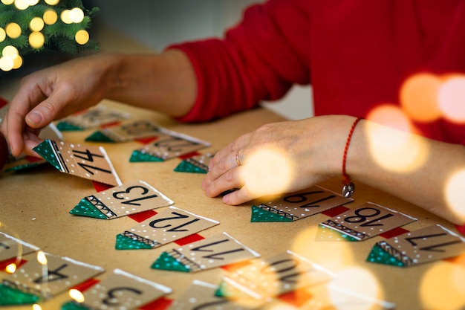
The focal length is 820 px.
How long is it, the red beaded bracelet? [centimeters] Roughly is fine. 7 cm.
Which is nearer to the camera, would you say: the advent calendar envelope seen at <272, 277> or the red beaded bracelet? The advent calendar envelope.
